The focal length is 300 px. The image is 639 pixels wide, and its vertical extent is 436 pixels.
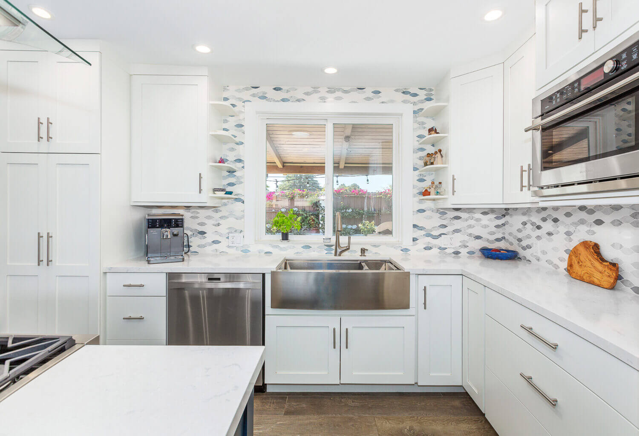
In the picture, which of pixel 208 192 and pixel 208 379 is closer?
pixel 208 379

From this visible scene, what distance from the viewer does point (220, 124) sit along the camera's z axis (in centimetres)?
274

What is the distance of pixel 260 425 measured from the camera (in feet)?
5.96

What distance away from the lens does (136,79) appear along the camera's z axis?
93.2 inches

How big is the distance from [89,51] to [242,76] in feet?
3.42

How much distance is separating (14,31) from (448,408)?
2600 millimetres

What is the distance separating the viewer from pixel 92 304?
204cm

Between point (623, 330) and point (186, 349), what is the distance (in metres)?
1.41

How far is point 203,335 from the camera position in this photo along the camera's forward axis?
2.10 metres

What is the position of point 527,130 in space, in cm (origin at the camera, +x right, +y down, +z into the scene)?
(107, -45, 156)

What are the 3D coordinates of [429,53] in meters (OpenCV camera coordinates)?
(0.79, -1.18, 2.18)

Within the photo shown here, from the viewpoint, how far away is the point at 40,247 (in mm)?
2010

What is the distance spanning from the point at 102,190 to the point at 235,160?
1.06 m

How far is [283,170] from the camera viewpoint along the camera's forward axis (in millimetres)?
2861

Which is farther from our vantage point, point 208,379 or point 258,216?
point 258,216

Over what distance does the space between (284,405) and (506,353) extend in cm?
139

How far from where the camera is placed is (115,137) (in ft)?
7.20

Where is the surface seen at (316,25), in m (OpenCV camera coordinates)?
(-0.02, -1.19, 1.87)

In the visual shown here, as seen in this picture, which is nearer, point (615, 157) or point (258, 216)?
point (615, 157)

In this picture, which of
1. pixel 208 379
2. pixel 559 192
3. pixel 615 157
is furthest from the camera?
pixel 559 192

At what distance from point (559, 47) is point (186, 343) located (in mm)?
2715

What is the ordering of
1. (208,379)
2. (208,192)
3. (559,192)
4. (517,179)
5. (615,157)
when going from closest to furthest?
(208,379), (615,157), (559,192), (517,179), (208,192)

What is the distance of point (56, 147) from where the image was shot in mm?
2012
